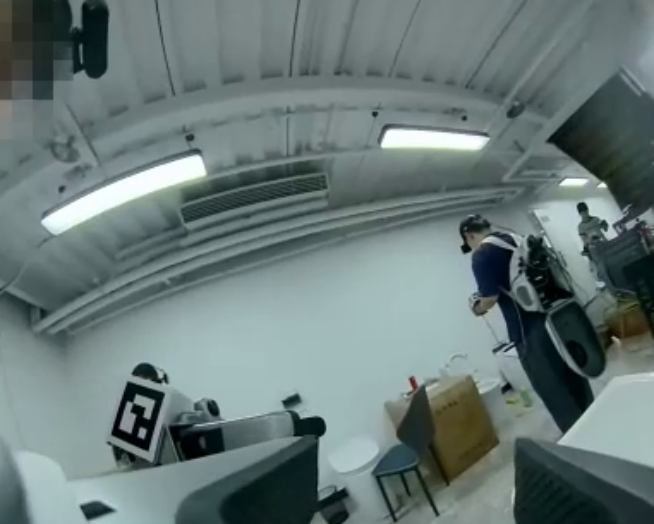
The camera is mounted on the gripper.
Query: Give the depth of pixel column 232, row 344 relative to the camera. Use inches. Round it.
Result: 95 in.
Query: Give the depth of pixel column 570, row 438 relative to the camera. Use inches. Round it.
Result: 17 in.
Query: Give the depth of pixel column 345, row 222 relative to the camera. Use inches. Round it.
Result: 108 in.
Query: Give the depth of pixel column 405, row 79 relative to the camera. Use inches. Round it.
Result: 72 in.
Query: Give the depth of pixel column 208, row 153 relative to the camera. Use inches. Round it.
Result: 79 in.
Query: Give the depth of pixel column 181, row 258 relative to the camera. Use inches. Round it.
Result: 91 in.
